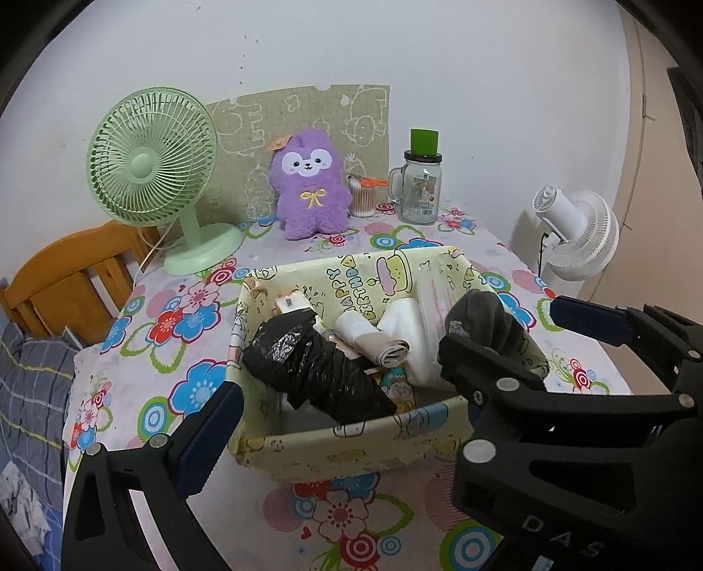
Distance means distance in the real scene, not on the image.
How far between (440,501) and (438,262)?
21.1cm

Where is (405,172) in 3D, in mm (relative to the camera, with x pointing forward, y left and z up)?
(456, -95, 252)

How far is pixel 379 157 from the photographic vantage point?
53.4 centimetres

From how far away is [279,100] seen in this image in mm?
406

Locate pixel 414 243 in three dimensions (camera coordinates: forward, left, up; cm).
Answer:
(44.6, -10.3, 10.8)

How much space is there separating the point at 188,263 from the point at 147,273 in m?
0.122

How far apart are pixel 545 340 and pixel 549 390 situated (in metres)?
0.076

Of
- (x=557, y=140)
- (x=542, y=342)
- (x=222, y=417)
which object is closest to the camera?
(x=222, y=417)

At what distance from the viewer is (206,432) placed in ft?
0.244

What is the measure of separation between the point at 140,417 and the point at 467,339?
31.5 cm

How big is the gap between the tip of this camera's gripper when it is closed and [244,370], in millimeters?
74

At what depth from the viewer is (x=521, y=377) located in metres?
0.070

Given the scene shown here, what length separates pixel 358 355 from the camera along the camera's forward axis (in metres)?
0.192

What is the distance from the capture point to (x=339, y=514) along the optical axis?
6.24 inches

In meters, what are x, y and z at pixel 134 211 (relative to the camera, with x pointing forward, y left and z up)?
(0.277, 0.319, 0.139)

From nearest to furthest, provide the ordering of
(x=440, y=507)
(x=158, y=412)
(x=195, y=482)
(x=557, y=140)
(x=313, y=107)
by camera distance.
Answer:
(x=195, y=482), (x=440, y=507), (x=158, y=412), (x=313, y=107), (x=557, y=140)

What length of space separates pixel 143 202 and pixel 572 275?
3.137 feet

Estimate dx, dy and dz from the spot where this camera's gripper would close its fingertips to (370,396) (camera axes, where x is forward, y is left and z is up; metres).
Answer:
(0.039, -0.010, -0.024)

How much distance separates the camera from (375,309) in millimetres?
263

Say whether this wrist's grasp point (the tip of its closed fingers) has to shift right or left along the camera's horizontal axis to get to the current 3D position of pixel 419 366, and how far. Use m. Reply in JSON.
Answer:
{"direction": "right", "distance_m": 0.049}

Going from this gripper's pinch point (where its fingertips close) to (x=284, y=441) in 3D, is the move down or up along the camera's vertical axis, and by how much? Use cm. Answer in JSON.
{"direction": "down", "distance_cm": 2.7}

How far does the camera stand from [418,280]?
252mm

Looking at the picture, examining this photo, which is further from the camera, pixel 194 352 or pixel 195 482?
pixel 194 352

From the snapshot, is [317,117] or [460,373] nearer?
[460,373]

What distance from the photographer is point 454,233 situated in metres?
0.478

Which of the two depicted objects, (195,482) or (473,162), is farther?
(473,162)

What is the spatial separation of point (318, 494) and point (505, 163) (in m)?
0.814
